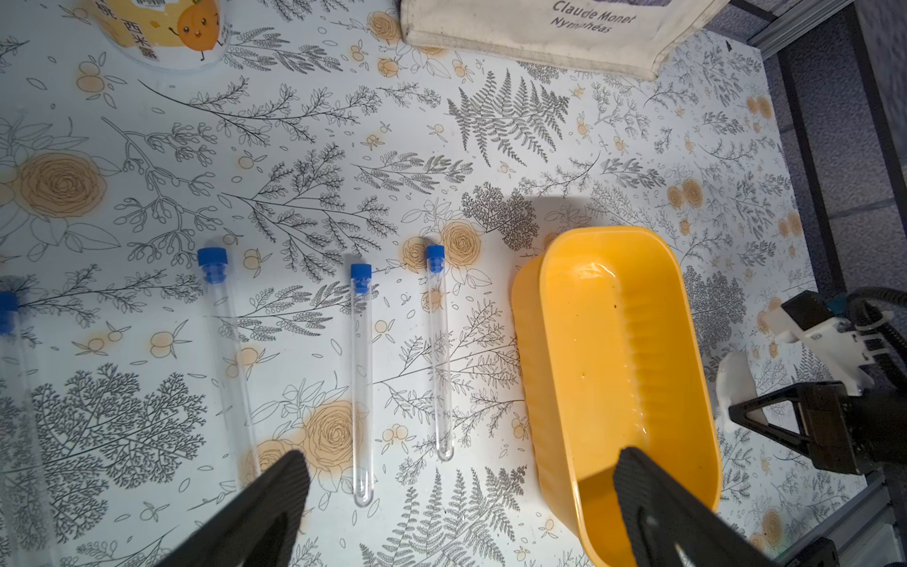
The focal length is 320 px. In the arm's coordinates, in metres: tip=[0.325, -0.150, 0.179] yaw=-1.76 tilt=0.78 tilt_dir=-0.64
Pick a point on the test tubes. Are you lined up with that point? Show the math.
Test tubes: at (362, 383)
Going straight down, the gripper lands at: (375, 399)
Offset right in the picture ≈ -0.010 m
Offset up in the picture ≈ 0.011 m
Picture right, in the arm's axes = (cos(yaw), sin(yaw)) = (cos(-1.76), sin(-1.76)) = (-0.188, -0.982)
Picture up, in the arm's axes = (-sin(yaw), cos(yaw)) = (0.982, -0.188)
Move = offset right · picture right + offset up · picture up = -0.010 · (-0.188, -0.982) + 0.011 · (0.982, -0.188) = (0.013, 0.008) m
New position = tip + move = (0.325, -0.150) + (0.013, 0.008) = (0.338, -0.142) m
Distance to move = √(0.013² + 0.008²) = 0.015 m
Lined up (within 0.02 m)? 0.015 < 0.02, so yes
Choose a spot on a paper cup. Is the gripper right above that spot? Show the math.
Paper cup: at (162, 30)
Going straight down, the gripper lands at: (375, 399)
Offset right in the picture ≈ -0.144 m
Offset up in the picture ≈ 0.213 m
Picture right, in the arm's axes = (cos(yaw), sin(yaw)) = (cos(-1.76), sin(-1.76)) = (-0.188, -0.982)
Picture up, in the arm's axes = (-sin(yaw), cos(yaw)) = (0.982, -0.188)
Move = offset right · picture right + offset up · picture up = -0.144 · (-0.188, -0.982) + 0.213 · (0.982, -0.188) = (0.236, 0.101) m
New position = tip + move = (0.325, -0.150) + (0.236, 0.101) = (0.561, -0.049) m
Distance to move = √(0.236² + 0.101²) = 0.257 m
Lined up (within 0.02 m)? 0.257 ≥ 0.02, so no
